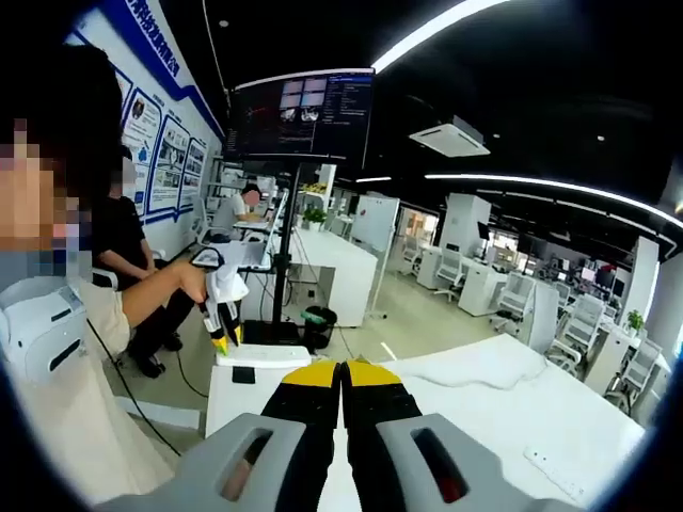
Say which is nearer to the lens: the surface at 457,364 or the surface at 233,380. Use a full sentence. In the comparison between the surface at 457,364 and the surface at 233,380, the closer to the camera is the surface at 233,380.
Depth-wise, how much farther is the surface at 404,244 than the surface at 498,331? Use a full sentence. The distance from the camera to the surface at 404,244 minus the distance to the surface at 498,331 comes out to 2.15 meters.
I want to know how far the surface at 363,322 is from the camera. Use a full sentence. From where the picture was taken, the surface at 363,322 is about 2.33 meters away.
